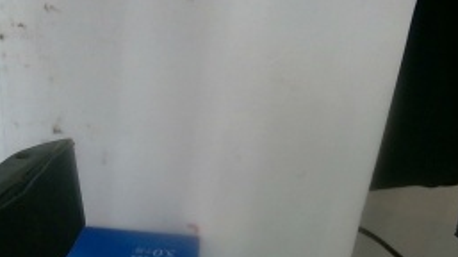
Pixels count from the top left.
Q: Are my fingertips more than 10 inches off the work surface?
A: No
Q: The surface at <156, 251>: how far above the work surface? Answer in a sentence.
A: Its height is 1.1 inches.
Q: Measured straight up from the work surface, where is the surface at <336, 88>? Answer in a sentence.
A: It's 0.0 inches up.
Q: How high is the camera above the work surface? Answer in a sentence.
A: It's 11.3 inches up.
